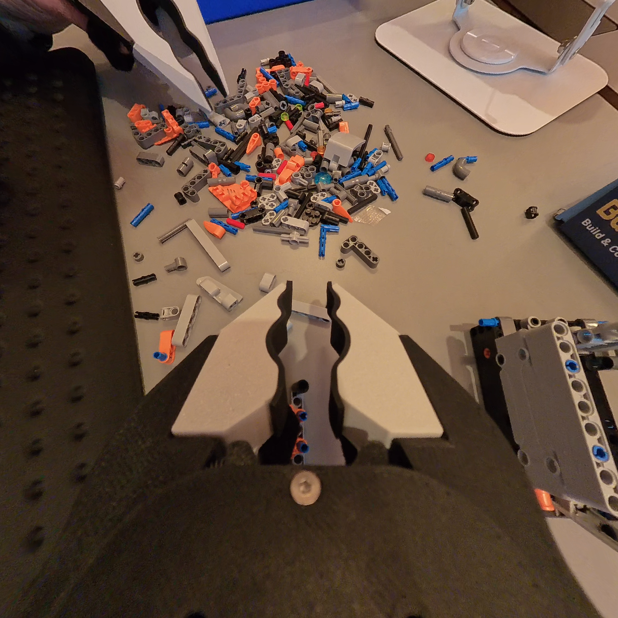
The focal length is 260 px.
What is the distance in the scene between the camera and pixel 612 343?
4.98 inches

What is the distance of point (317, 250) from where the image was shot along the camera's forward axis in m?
0.212

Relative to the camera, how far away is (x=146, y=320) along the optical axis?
191 millimetres

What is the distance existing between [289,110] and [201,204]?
5.50 inches

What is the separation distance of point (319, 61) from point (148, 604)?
420 millimetres

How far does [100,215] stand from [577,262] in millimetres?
383

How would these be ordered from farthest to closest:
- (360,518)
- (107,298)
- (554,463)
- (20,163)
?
(20,163), (107,298), (554,463), (360,518)

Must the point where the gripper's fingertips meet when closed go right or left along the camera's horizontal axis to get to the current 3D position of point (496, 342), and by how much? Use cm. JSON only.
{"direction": "right", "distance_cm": 10.7}

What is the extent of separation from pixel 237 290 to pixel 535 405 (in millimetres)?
189

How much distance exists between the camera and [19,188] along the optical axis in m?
0.208

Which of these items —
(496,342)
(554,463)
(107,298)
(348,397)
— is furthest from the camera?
(107,298)

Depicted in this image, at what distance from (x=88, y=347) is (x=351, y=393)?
0.178 meters

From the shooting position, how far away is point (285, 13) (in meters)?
0.333

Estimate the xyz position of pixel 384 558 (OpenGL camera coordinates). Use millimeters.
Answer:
(12, -40, -41)

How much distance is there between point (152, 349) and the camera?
0.184 meters

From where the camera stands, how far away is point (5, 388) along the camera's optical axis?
155mm

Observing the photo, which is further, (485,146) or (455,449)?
(485,146)

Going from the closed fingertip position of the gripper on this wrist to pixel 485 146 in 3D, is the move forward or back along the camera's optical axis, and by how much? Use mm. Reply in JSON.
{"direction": "forward", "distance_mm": 99}

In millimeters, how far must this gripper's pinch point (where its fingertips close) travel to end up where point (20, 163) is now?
272

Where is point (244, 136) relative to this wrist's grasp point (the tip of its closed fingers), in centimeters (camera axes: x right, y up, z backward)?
(-6.4, 15.3, -10.1)

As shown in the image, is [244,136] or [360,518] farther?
[244,136]

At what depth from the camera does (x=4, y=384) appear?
156mm

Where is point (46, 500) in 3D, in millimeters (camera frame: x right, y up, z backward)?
(-138, -101, -136)

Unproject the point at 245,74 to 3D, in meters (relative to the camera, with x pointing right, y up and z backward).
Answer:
(-0.070, 0.258, -0.285)

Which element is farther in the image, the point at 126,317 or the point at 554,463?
the point at 126,317

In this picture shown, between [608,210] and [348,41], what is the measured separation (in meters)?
0.327

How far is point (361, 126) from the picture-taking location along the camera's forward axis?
0.859ft
